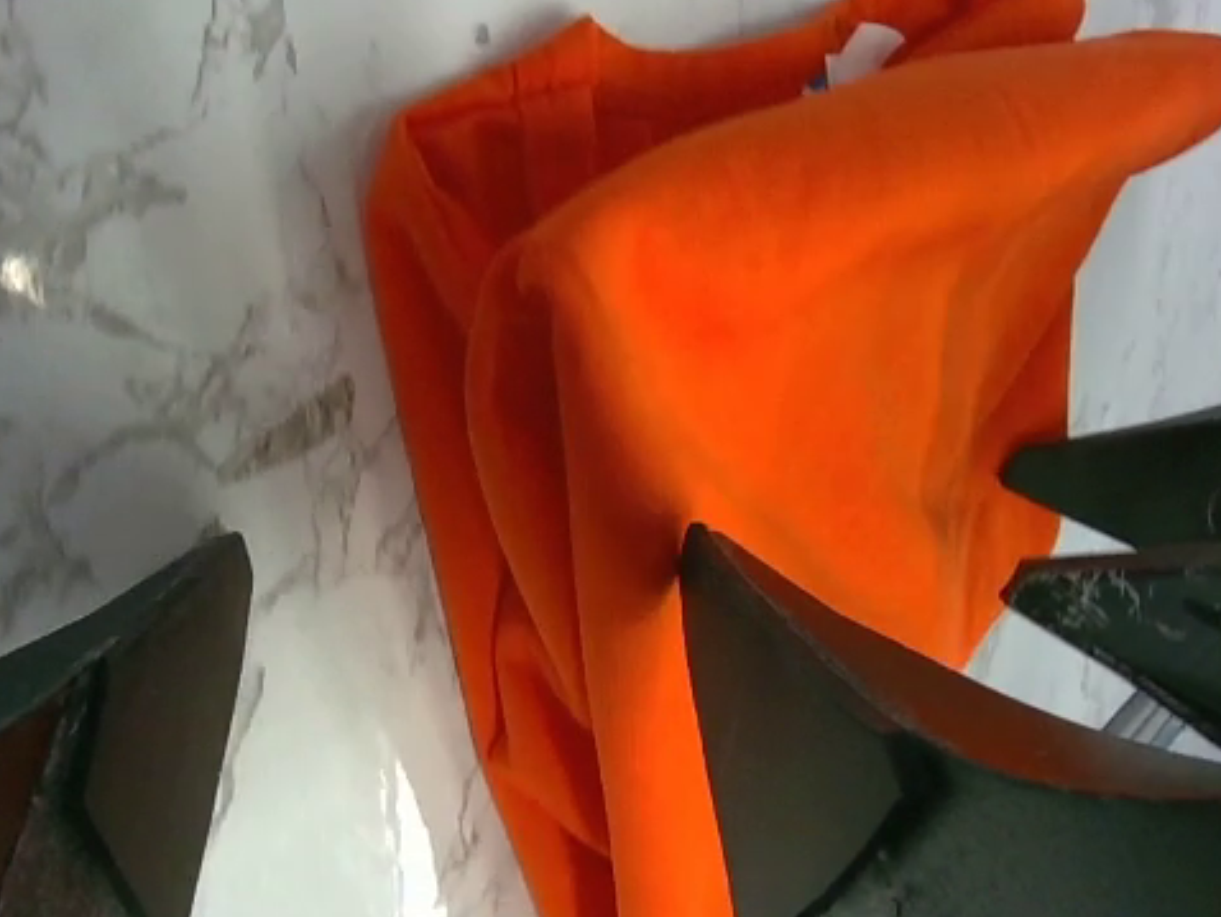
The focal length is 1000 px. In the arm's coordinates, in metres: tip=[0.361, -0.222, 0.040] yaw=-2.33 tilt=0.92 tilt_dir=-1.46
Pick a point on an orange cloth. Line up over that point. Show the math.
Orange cloth: at (688, 289)
Where the gripper would land: (359, 519)
Offset right in the picture ≈ 0.036 m
Offset up in the picture ≈ 0.038 m
Picture right, in the arm's axes = (cos(yaw), sin(yaw)) = (cos(-2.33), sin(-2.33)) = (-0.688, -0.725)
Picture up, in the arm's axes = (-sin(yaw), cos(yaw)) = (0.725, -0.688)
Move = offset right · picture right + offset up · picture up = 0.036 · (-0.688, -0.725) + 0.038 · (0.725, -0.688) = (0.003, -0.052) m
Target = tip + move = (0.361, -0.222) + (0.003, -0.052) = (0.364, -0.274) m
Length of the move = √(0.003² + (-0.052)²) = 0.052 m
Lined up to begin with (within 0.02 m)? 0.052 ≥ 0.02, so no
